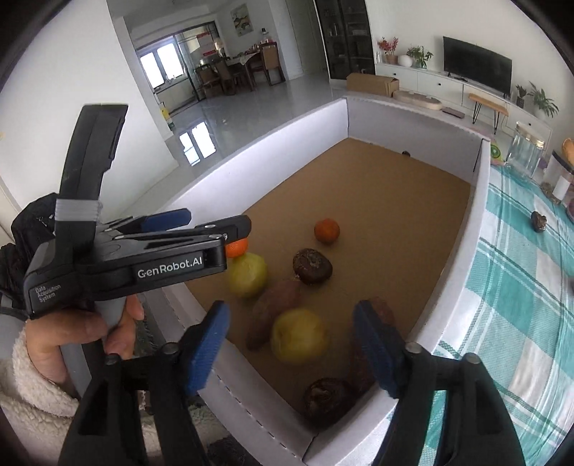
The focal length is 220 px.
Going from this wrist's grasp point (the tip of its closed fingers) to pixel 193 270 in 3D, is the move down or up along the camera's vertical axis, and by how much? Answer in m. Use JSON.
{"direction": "up", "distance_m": 0.025}

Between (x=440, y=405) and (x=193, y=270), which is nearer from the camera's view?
(x=193, y=270)

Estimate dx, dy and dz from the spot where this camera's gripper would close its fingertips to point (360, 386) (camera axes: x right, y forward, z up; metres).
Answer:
(0.052, 0.009, -0.070)

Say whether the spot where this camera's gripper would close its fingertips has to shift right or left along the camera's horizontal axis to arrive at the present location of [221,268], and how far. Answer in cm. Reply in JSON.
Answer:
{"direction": "left", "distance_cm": 3.7}

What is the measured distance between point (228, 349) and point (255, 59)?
4377mm

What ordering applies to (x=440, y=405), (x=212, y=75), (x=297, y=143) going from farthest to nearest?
1. (x=212, y=75)
2. (x=297, y=143)
3. (x=440, y=405)

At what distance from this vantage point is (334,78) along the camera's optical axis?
2.56 metres

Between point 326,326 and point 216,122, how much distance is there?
3046 millimetres

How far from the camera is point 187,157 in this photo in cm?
194.9

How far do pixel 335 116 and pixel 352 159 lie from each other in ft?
0.32

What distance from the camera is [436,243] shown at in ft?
0.78

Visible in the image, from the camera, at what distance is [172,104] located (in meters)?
3.50

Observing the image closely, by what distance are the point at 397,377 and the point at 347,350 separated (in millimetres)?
141

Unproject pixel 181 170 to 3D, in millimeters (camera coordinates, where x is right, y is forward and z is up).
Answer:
(-1010, 1785, 714)

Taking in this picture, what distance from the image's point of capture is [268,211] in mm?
328

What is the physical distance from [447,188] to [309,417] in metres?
0.37

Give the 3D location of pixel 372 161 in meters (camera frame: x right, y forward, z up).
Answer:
(0.149, 0.362, 0.156)

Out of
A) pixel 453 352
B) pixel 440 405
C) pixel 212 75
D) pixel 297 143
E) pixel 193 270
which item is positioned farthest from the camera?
pixel 212 75

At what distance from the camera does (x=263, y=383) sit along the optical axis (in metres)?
0.18

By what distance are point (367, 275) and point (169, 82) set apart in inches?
207.00

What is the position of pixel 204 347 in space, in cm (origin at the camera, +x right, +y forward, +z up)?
(-3.5, 7.7, -4.0)

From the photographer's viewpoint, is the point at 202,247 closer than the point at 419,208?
Yes

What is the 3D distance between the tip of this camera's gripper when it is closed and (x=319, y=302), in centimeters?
10.5

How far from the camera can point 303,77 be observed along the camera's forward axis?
328.4 centimetres

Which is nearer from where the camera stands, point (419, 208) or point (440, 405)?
point (440, 405)

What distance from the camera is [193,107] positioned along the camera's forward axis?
3.62m

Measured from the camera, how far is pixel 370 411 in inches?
3.43
